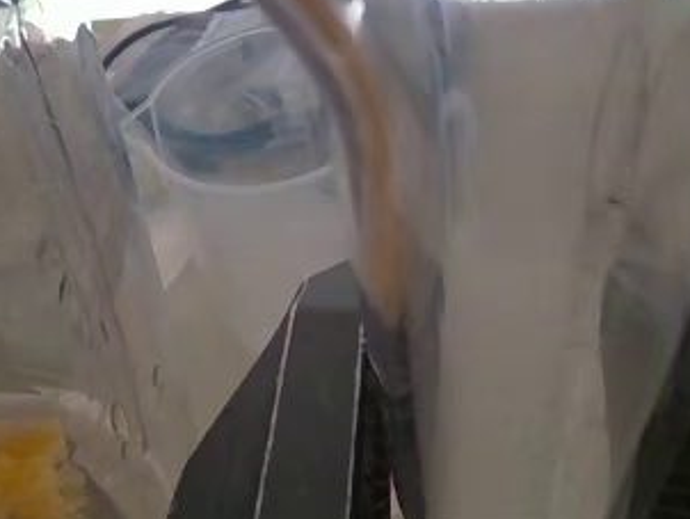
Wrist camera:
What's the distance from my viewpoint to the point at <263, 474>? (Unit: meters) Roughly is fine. Close to 0.06 meters.
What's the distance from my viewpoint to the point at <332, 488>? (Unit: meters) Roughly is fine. Close to 0.06 meters.
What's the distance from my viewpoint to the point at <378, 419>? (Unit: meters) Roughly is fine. Close to 0.08 meters.
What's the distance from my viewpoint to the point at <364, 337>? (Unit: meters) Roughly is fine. Close to 0.07 meters.
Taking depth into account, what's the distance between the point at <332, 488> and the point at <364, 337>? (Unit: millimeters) I get 15 millimeters.
